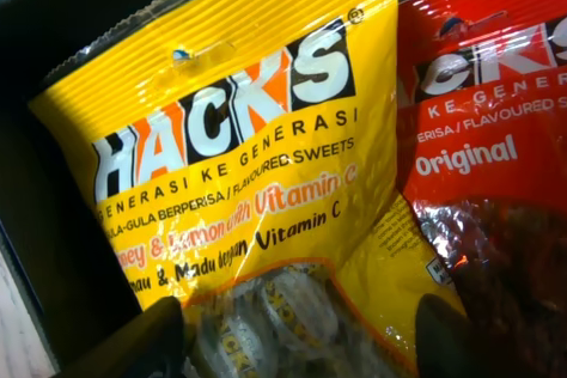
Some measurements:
<question>State the lateral offset of the yellow bag located at (221, 123) with respect to the gripper tips.</question>
<answer>0.7 inches left</answer>
<question>Distance the end effector must still advance to draw level with the yellow bag located at (221, 123)?</question>
<answer>around 1.0 inches</answer>
<question>up or down in the cam view to aim at the yellow bag located at (221, 123)</question>
<answer>up</answer>
